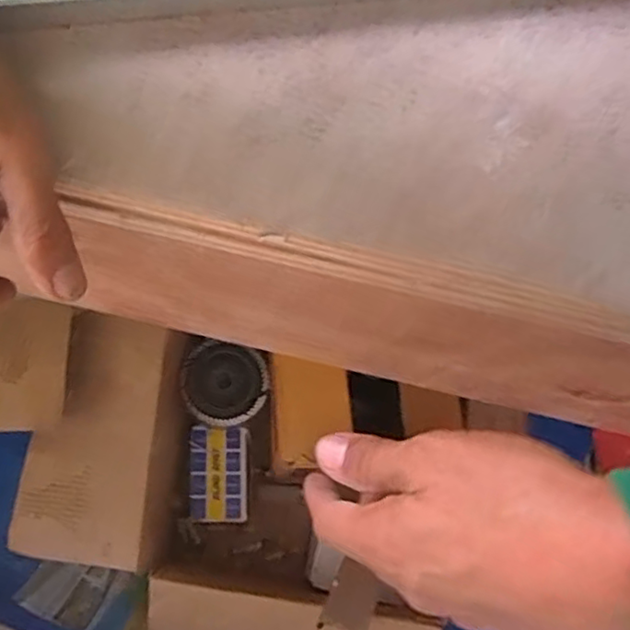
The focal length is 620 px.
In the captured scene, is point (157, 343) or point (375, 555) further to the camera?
point (157, 343)

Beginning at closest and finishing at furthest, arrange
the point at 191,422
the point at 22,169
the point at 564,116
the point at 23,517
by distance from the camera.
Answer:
the point at 22,169 → the point at 564,116 → the point at 23,517 → the point at 191,422

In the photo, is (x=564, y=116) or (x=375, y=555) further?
(x=564, y=116)

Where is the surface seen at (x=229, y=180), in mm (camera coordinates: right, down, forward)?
(-40, -62, 282)

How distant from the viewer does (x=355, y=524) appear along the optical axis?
0.932ft

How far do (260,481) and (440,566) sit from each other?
0.71 m

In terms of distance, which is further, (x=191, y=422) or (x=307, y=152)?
(x=191, y=422)

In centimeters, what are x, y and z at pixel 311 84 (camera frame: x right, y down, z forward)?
(-0.2, -11.2, 30.1)

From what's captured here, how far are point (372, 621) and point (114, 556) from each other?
29.4cm

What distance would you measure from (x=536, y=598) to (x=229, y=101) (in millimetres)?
239

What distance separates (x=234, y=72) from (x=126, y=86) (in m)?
0.05

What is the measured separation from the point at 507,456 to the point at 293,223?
0.423ft

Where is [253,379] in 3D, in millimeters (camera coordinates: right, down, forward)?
(-84, 87, 831)

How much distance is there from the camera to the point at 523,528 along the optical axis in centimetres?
22.0

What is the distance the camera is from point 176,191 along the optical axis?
0.28m

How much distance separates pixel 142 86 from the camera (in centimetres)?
29.2

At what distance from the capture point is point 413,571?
252 mm

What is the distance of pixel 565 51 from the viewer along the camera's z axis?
1.059 ft

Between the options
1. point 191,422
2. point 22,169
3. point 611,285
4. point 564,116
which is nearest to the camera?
point 22,169

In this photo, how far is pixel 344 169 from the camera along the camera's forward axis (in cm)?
28.8

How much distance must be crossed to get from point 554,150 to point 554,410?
24.5 centimetres

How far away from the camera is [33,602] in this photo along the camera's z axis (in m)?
0.80

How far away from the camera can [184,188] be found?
278mm
